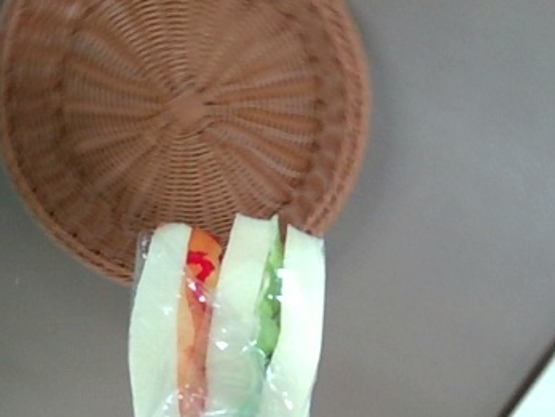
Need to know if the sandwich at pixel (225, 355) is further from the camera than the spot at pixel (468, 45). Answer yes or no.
No.

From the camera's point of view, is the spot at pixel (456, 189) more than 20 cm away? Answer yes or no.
Yes.

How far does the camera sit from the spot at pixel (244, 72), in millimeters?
Approx. 519 mm.

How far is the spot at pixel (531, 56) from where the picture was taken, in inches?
Approx. 20.2 in.

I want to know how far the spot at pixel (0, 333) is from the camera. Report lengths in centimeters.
Approx. 59.9 cm.

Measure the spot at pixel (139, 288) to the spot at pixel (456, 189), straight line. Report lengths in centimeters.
Approx. 42.5 cm.

